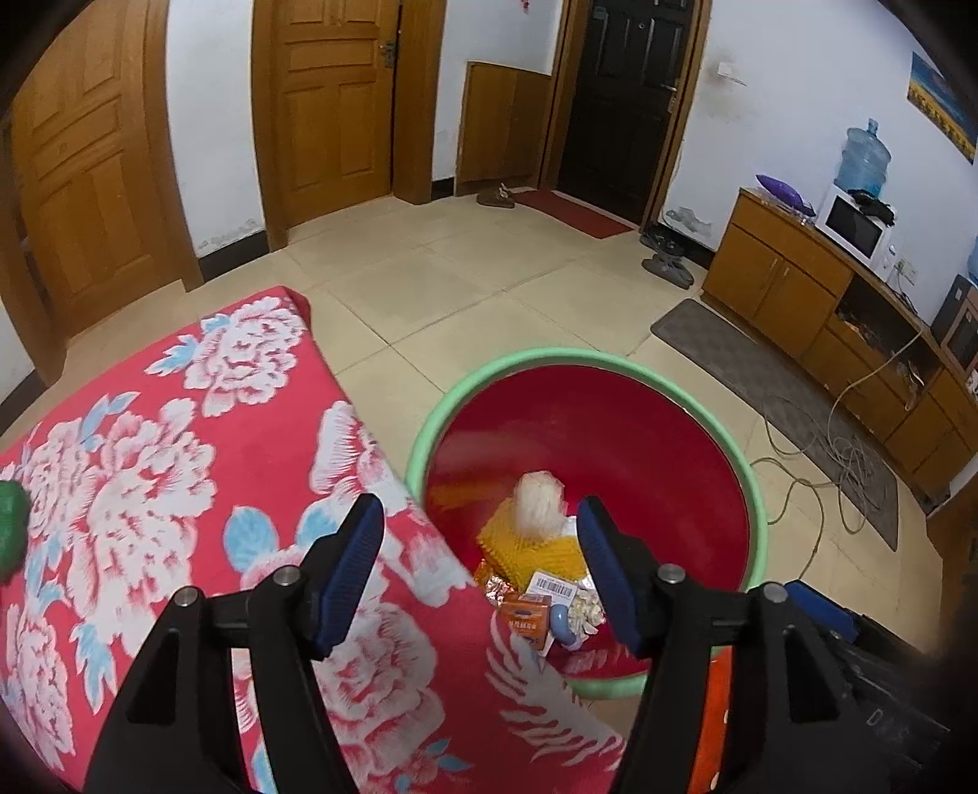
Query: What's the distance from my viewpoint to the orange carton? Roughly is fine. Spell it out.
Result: Three hundred two millimetres.
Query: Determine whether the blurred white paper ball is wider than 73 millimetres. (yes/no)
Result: No.
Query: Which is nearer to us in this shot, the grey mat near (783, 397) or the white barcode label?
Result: The white barcode label.
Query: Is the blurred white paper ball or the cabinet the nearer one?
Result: The blurred white paper ball.
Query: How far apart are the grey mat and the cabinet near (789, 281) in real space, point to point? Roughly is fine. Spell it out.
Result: Four hundred eighty-one millimetres.
